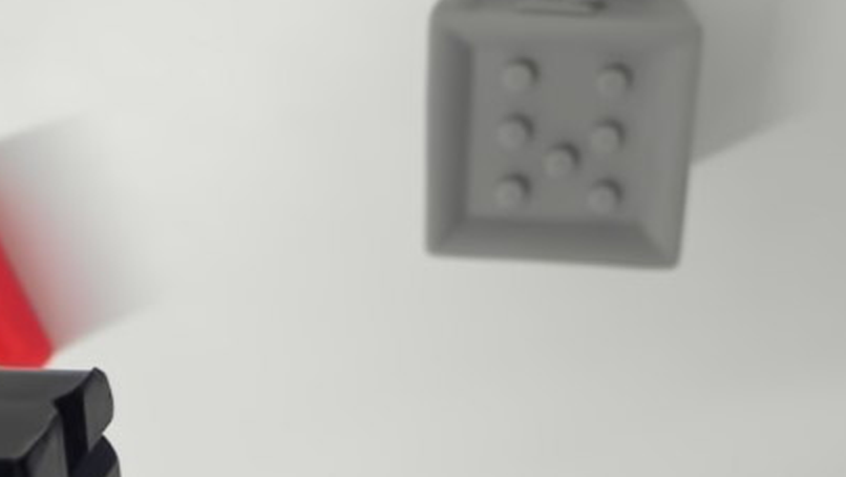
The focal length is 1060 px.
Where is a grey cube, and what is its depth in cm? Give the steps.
Location: (563, 76)
Opposite edges: (429, 112), (691, 125)
Apparent size = sqrt((691 - 429)^2 + (125 - 112)^2) = 262 px
Physical size: about 5.4 cm
Depth = focal length * physical size / apparent size = 1060 * 5.4 / 262 = 21.8 cm
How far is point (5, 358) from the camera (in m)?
0.274
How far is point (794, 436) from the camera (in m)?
0.299
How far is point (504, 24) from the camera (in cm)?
21.4
